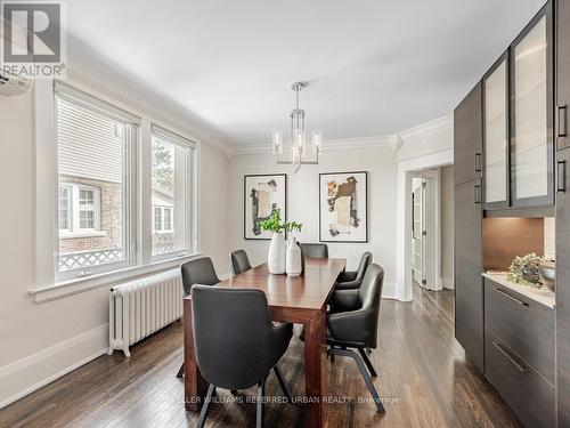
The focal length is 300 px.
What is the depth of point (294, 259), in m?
2.658
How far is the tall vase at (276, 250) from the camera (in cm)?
273.2
